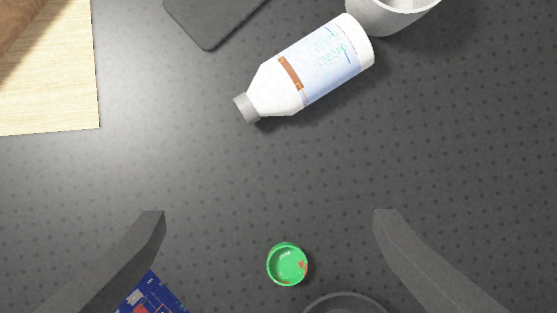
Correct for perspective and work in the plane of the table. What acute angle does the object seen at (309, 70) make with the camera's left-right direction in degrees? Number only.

32

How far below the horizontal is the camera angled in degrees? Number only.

88

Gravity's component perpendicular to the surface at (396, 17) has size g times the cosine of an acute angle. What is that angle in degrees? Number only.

88

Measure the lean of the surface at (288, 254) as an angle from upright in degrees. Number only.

90

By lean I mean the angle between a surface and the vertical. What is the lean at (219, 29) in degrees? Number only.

90

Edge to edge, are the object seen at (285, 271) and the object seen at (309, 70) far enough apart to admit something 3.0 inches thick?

Yes.

